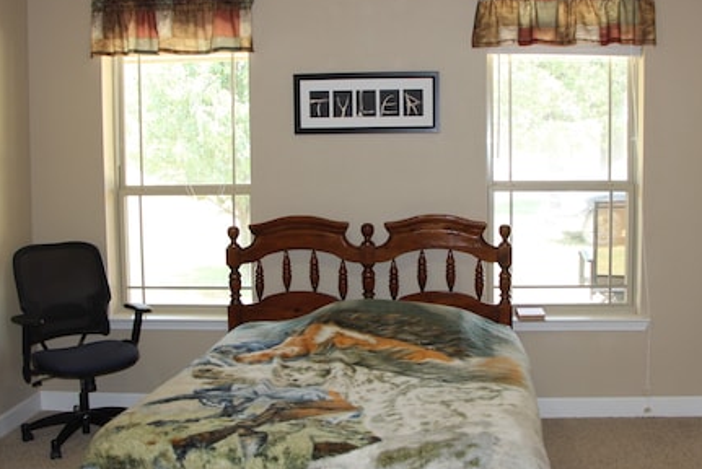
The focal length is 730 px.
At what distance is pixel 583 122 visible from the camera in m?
4.11

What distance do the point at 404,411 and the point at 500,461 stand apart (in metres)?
0.46

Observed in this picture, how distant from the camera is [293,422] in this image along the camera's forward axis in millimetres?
2460

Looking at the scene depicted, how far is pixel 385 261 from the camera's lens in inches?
160

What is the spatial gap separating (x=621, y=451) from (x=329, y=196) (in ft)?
6.78

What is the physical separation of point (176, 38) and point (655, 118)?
2.73 meters

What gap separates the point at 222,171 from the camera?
14.4ft

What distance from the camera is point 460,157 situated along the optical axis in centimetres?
406

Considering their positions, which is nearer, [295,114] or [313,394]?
[313,394]

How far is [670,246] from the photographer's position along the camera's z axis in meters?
3.97

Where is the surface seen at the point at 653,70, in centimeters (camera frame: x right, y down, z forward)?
(169, -91, 391)

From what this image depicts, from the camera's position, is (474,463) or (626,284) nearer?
(474,463)

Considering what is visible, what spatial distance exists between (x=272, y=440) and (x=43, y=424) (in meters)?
2.19

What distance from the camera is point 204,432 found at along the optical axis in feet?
7.91

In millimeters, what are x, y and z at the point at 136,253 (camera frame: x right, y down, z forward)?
(-1300, 112, 4533)

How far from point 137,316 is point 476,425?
2287 mm

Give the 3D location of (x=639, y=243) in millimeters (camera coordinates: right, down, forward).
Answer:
(1639, 51, 4015)

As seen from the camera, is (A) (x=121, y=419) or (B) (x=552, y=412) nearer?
(A) (x=121, y=419)

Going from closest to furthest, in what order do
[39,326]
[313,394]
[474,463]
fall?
[474,463]
[313,394]
[39,326]

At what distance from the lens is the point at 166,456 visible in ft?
7.61

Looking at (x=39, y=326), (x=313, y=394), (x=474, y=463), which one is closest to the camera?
(x=474, y=463)

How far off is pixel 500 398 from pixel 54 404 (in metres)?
3.00

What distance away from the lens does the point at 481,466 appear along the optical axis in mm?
2189
